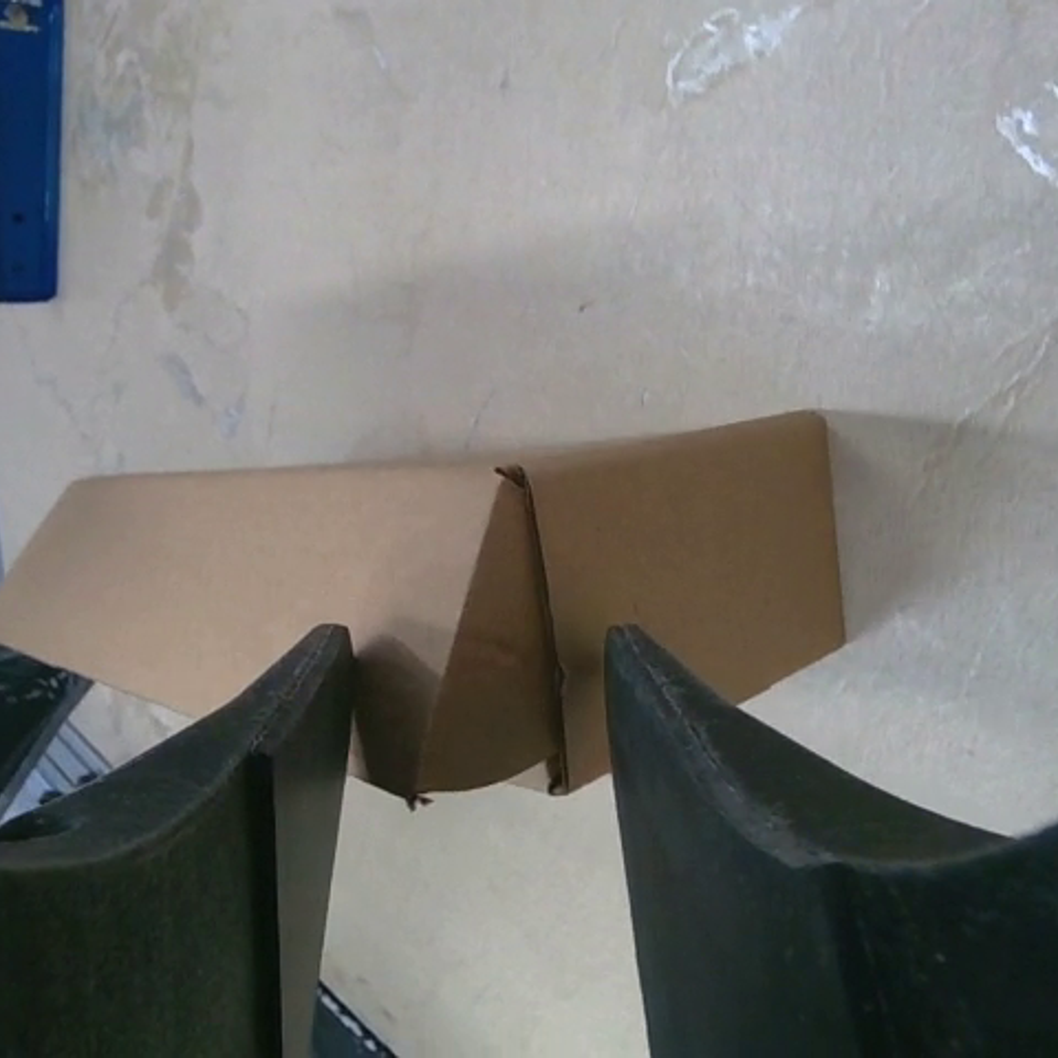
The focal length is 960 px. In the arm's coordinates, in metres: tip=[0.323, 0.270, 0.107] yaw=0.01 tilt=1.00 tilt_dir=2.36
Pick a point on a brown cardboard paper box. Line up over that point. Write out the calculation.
Brown cardboard paper box: at (474, 567)
Spot straight below the gripper: (479, 642)
Error right in the picture ≈ 0.000 m
Error up in the picture ≈ 0.013 m
Picture right, in the arm's axes = (cos(yaw), sin(yaw)) = (cos(0.01), sin(0.01)) = (1.000, 0.010)
Picture up, in the arm's axes = (-sin(yaw), cos(yaw)) = (-0.010, 1.000)
Move = error right · picture right + error up · picture up = 0.000 · (1.000, 0.010) + 0.013 · (-0.010, 1.000) = (0.000, 0.013) m
New position = tip + move = (0.323, 0.270) + (0.000, 0.013) = (0.323, 0.283) m
Distance to move = √(0.000² + 0.013²) = 0.013 m
Lined up already (within 0.02 m)? 0.013 < 0.02, so yes
